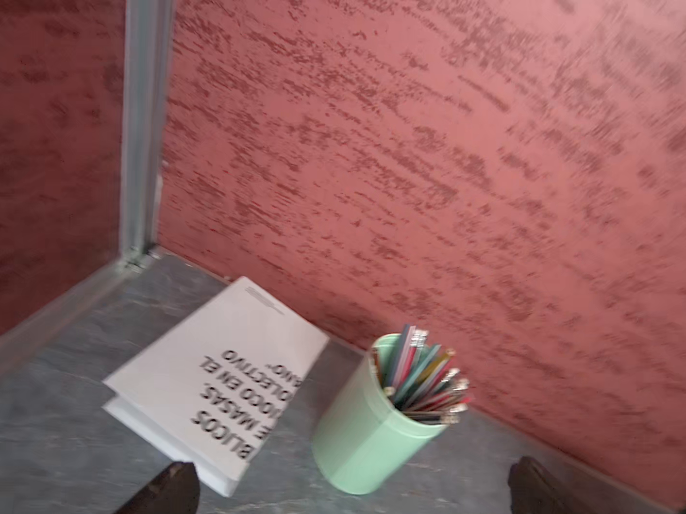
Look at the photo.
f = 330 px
**Would it be wrong to say the white book is in the left half of the picture?**
no

**Would a person facing the camera need to reach to their left to get the white book?**
no

